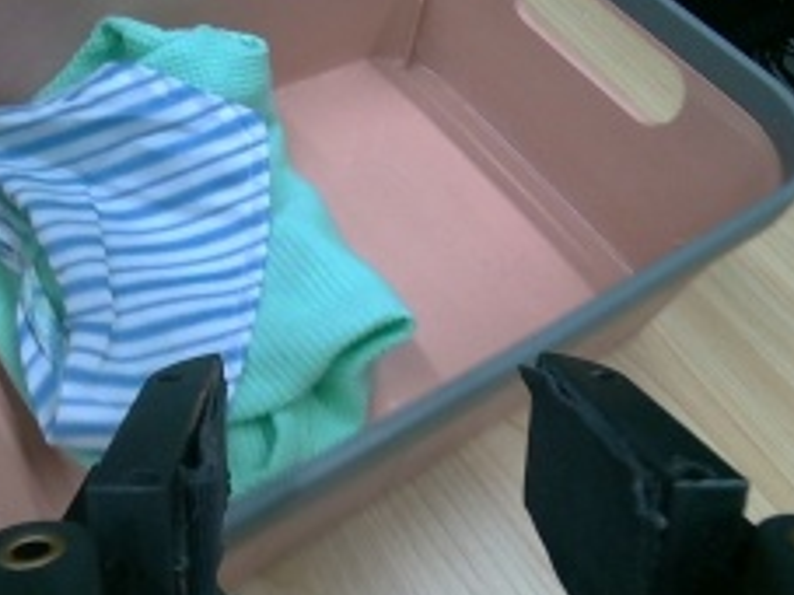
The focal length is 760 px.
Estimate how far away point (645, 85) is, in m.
0.271
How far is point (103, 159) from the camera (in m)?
0.255
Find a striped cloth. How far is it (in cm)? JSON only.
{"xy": [110, 176], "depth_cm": 25.7}
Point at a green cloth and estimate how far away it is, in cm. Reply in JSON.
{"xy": [334, 313], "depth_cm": 23.8}
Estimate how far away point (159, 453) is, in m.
0.077
